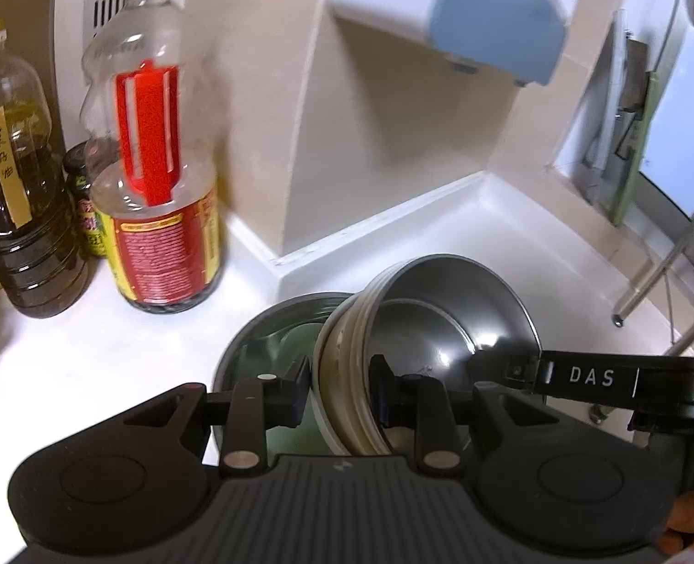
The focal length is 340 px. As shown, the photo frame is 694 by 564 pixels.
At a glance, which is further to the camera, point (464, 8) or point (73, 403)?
point (73, 403)

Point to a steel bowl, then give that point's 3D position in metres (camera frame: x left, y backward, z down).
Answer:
(442, 328), at (-0.058, -0.203, 0.028)

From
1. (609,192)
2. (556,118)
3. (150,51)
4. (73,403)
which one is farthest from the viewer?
(609,192)

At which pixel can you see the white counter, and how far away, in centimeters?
(121,346), 26.3 centimeters

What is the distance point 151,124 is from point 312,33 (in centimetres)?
11.2

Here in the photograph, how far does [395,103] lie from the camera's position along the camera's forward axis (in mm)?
267

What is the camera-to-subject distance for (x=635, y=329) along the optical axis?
0.466 metres

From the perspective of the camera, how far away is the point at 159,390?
0.813ft

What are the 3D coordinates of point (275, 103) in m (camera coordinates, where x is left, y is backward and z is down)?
(0.050, -0.217, -0.126)

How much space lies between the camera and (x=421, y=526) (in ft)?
0.144

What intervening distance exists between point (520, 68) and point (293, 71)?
18.9 centimetres

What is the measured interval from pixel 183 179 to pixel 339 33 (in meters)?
0.148

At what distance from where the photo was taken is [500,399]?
84 mm

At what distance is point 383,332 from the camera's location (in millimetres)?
194

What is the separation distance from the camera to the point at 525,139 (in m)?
0.508

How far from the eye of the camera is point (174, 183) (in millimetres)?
216

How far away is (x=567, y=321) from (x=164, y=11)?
575mm

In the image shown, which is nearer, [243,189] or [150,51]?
[150,51]

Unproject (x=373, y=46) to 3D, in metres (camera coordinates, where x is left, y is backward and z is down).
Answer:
(-0.019, -0.202, -0.166)
